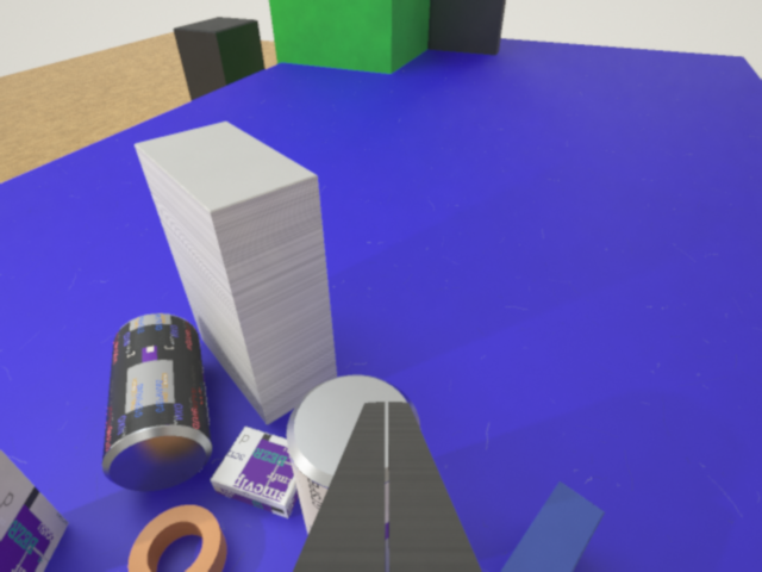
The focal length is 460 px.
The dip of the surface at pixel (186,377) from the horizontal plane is 50 deg.
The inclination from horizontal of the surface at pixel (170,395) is 29 deg.
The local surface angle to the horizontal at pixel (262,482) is 0 deg.
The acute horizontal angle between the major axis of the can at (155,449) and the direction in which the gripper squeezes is 69 deg.
